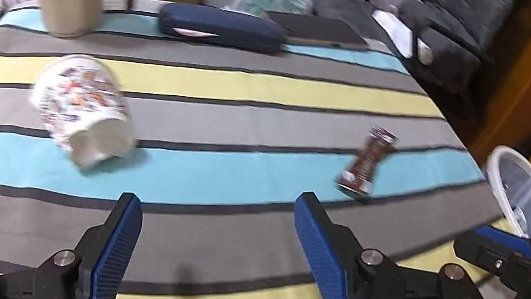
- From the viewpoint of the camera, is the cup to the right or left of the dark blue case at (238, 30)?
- Left.
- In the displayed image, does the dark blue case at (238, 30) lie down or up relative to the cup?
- Up.
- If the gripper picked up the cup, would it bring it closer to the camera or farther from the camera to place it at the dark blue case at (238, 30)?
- Farther.
